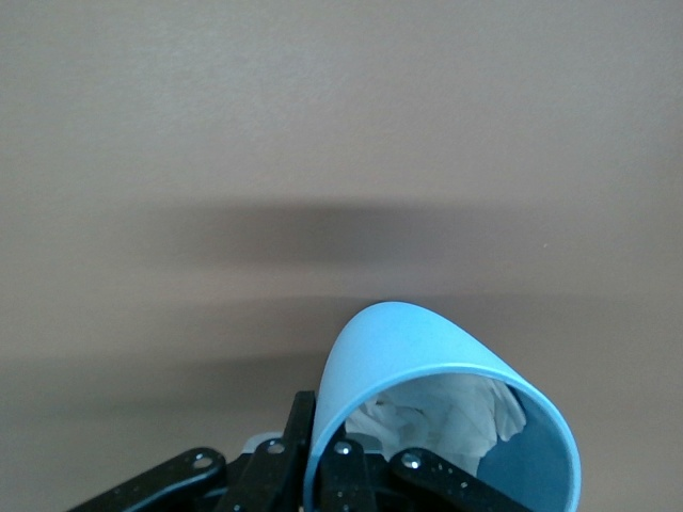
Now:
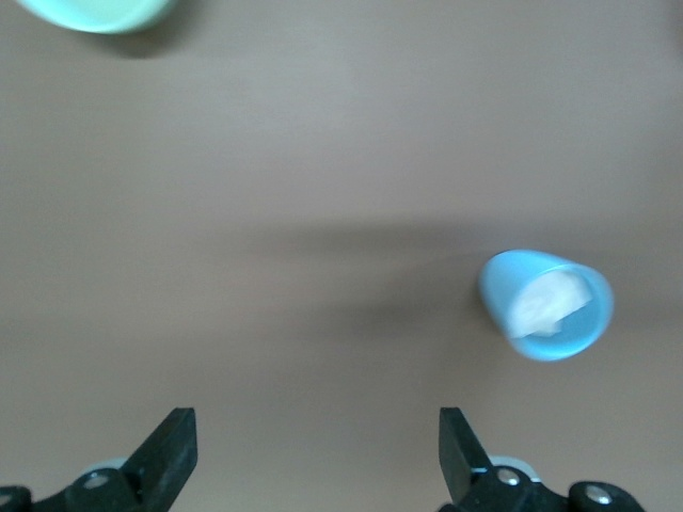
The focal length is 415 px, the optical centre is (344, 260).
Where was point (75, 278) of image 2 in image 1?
out of view
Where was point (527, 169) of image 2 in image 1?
[435, 143]
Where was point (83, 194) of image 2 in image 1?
out of view
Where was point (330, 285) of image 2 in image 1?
[37, 364]
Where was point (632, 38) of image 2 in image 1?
out of view
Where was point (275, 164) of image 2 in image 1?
out of view
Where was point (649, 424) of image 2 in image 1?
out of view
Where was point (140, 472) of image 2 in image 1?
on the gripper
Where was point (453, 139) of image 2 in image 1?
[280, 69]
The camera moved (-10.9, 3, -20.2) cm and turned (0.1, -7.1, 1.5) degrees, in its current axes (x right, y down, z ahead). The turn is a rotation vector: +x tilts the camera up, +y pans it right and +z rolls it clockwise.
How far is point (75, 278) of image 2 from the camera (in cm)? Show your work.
Same point in image 1: out of view, so can't triangulate
Depth by eye ≈ 41.5 cm
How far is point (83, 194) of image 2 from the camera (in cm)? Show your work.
Same point in image 1: out of view, so can't triangulate
Depth by eye ≈ 39.4 cm
